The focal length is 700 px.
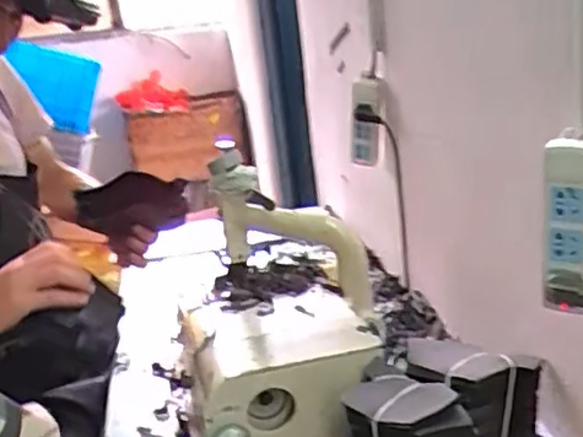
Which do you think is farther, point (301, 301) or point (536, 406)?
point (301, 301)

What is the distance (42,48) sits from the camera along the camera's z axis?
2491 mm

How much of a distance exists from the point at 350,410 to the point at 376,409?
27 millimetres

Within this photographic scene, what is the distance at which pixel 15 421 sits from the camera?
299mm

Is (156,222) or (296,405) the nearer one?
(296,405)

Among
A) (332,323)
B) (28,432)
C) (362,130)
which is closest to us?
(28,432)

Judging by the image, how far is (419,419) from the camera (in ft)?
2.237

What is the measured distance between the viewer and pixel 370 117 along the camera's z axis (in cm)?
115.5

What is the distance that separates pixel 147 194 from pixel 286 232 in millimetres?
191

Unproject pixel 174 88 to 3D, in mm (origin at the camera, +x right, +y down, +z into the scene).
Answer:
(-458, -510, 2800)

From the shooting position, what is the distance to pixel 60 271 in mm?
797

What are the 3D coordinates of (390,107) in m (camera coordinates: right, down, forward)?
(0.162, -0.180, 1.131)

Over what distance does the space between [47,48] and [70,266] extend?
1.912m

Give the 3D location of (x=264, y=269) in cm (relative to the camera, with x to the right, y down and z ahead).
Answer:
(-3.9, 7.4, 101.7)

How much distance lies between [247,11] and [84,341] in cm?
199.0

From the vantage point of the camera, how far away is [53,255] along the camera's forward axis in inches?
31.54

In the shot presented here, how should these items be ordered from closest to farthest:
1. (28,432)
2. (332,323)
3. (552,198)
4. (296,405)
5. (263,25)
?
(28,432) → (552,198) → (296,405) → (332,323) → (263,25)

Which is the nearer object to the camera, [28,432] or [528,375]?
[28,432]

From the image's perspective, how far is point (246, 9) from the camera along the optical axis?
8.453ft

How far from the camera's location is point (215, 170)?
947 millimetres

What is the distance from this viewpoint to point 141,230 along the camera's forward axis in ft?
3.121

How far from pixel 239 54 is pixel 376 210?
1.545 metres

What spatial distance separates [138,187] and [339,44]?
548 millimetres
